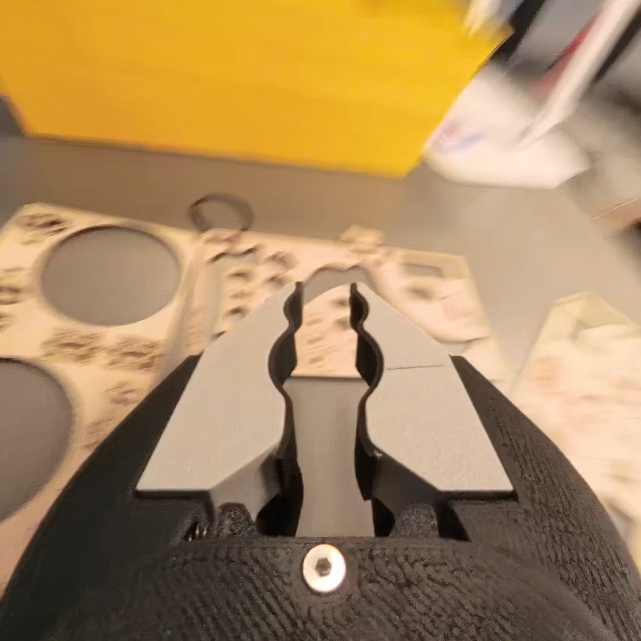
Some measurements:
Prompt: What's the distance from my viewpoint to the spot at (112, 179)? Answer in centimetres. Leave out the unit.
Response: 22.1

Prompt: Looking at this photo, what's the depth of the spot at (181, 478)? Answer in centimetres. Leave out the unit.
Response: 6.7

Prompt: am i right that the spot at (443, 385) is further from camera than the spot at (141, 504)
Answer yes or no.
Response: Yes

